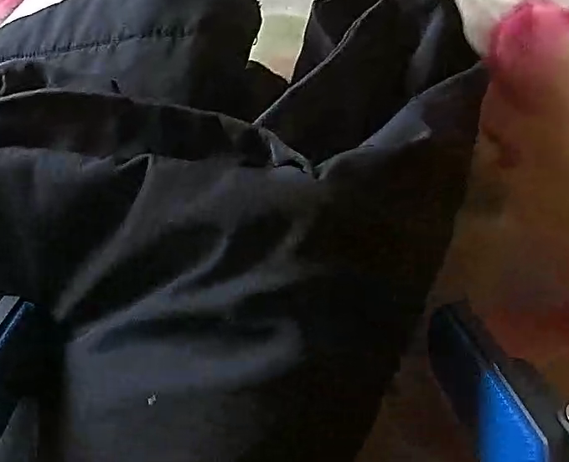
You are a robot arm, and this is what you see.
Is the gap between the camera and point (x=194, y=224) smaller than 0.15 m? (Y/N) Y
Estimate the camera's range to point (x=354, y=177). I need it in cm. Around 10.3 cm
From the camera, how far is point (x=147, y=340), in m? Around 0.102 m
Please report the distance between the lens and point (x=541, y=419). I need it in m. Around 0.079 m
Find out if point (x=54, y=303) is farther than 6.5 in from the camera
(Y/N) N
